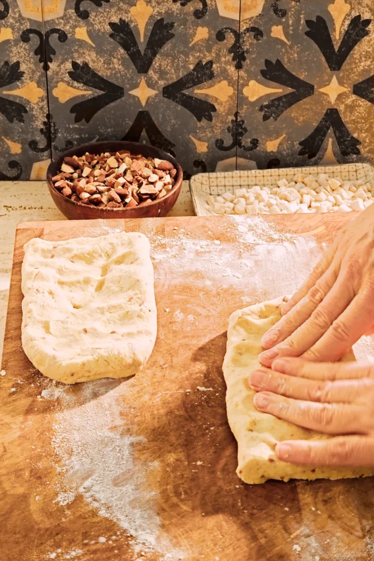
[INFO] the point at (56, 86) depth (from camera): 1196 mm
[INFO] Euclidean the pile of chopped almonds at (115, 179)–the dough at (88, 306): 288 mm
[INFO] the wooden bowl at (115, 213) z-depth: 1053 mm
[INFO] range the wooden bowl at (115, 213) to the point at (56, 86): 256 mm
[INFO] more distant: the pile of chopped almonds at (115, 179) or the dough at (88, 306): the pile of chopped almonds
